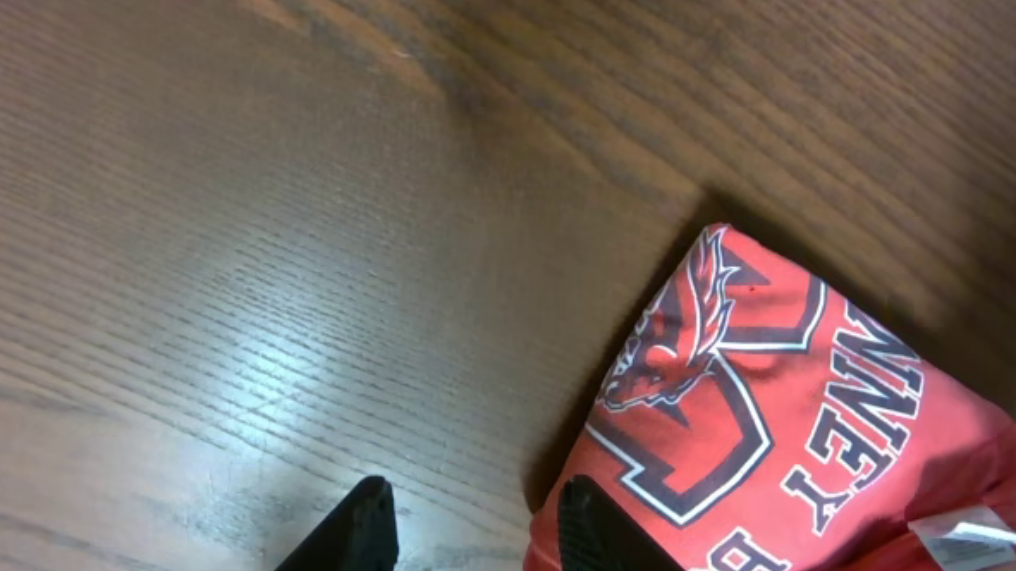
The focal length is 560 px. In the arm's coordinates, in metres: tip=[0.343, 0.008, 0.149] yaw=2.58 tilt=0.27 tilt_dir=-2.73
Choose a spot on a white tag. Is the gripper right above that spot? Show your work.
White tag: pixel (968, 539)
Going straight down, the gripper lands at: (421, 300)
Gap right in the image ≈ 0.238 m
Gap up in the image ≈ -0.101 m
Image right, in the arm's axes = (cos(yaw), sin(yaw)) = (cos(2.58), sin(2.58)) = (-0.846, 0.533)
Image up, in the arm's axes = (-sin(yaw), cos(yaw)) = (-0.533, -0.846)
Move = gap right × image right + gap up × image up = 0.238 × (-0.846, 0.533) + (-0.101) × (-0.533, -0.846) = (-0.148, 0.212) m
Goal = tip + move = (0.343, 0.008) + (-0.148, 0.212) = (0.195, 0.220) m
Length of the move = √((-0.148)² + 0.212²) = 0.259 m
Lined up (within 0.02 m)? 0.259 ≥ 0.02, so no
